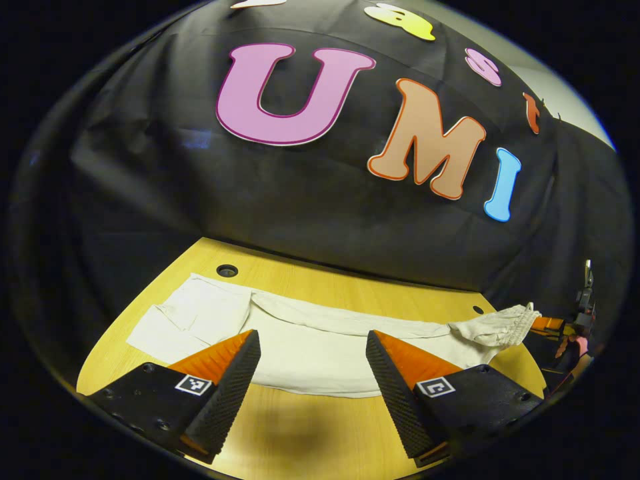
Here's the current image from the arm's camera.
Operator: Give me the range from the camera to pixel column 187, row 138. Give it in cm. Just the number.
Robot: 37.5
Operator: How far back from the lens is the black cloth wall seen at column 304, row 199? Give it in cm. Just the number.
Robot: 48.3
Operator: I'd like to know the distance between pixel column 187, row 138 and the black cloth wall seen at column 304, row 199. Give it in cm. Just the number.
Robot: 33.9
